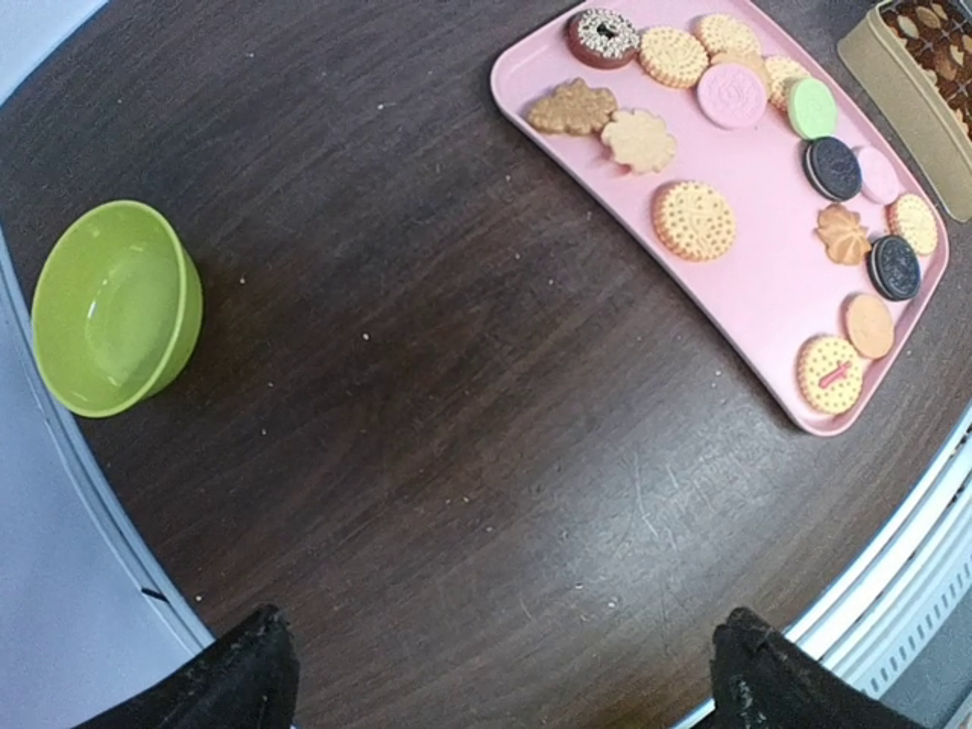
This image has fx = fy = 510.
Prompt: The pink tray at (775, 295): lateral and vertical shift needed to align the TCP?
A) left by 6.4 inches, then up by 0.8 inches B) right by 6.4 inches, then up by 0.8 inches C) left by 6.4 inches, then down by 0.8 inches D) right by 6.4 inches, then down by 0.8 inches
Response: B

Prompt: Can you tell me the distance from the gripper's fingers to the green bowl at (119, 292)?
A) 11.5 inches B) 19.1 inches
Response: A

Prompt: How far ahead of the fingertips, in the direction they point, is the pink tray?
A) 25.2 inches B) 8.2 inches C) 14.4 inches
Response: B

